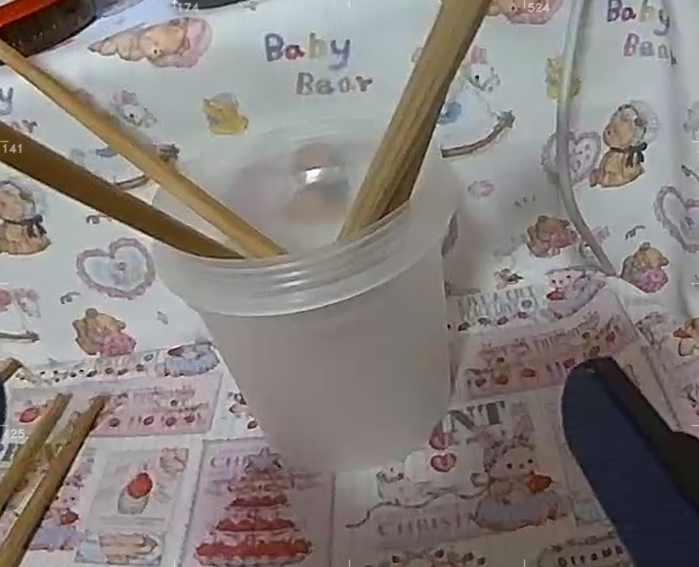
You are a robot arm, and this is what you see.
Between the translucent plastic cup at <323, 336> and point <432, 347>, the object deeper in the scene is point <432, 347>.
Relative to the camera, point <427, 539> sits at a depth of 20.5 cm.
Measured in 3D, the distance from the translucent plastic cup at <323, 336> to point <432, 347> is 5.0 cm.
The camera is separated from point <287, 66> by 22.5 cm.
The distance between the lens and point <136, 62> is 22.2 cm.
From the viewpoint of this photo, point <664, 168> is 26.3 cm away.
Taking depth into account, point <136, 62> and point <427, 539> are 19.5 cm apart.
